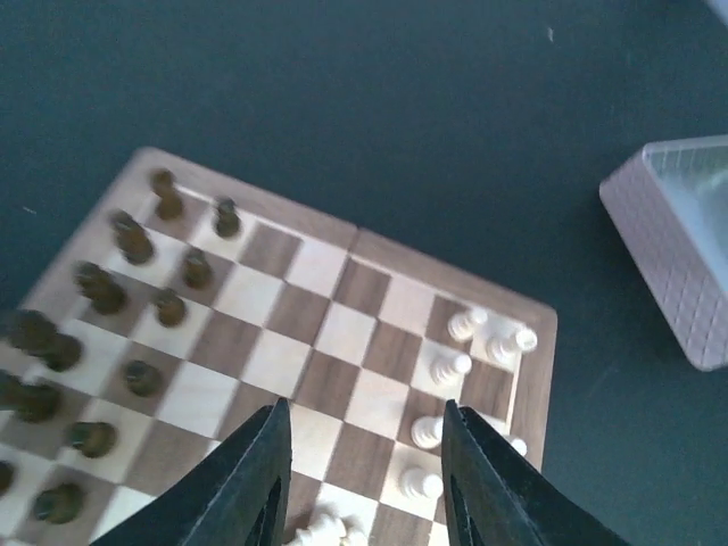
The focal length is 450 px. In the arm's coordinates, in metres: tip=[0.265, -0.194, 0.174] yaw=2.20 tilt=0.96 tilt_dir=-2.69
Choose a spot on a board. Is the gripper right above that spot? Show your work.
Board: pixel (324, 315)
Where the gripper would land: (299, 475)
Gap right in the image ≈ 0.008 m
Gap up in the image ≈ 0.084 m
Image right, in the arm's axes = (cos(yaw), sin(yaw)) = (cos(2.20), sin(2.20)) = (-0.589, 0.808)
Image up, in the arm's axes = (-sin(yaw), cos(yaw)) = (-0.808, -0.589)
Move = gap right × image right + gap up × image up = 0.008 × (-0.589, 0.808) + 0.084 × (-0.808, -0.589) = (-0.073, -0.043) m
Target = tip + move = (0.265, -0.194) + (-0.073, -0.043) = (0.192, -0.237) m
Distance to move = √((-0.073)² + (-0.043)²) = 0.085 m
Lined up (within 0.02 m)? 0.085 ≥ 0.02, so no
